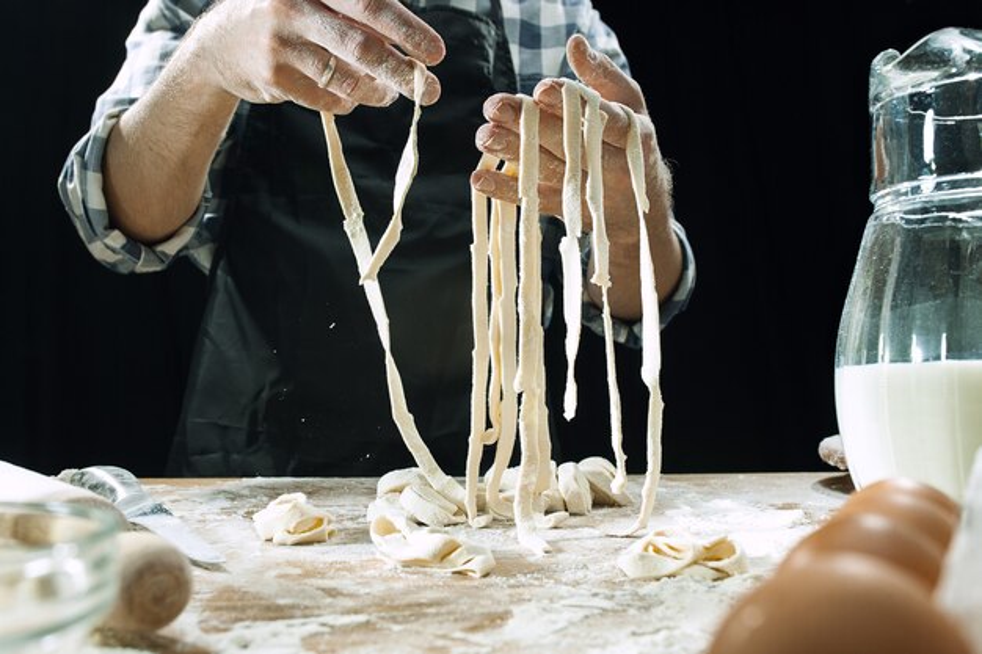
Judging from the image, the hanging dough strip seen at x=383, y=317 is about 0.263 meters long.
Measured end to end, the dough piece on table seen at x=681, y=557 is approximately 0.068 meters.
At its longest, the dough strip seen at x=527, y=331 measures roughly 0.277 meters.
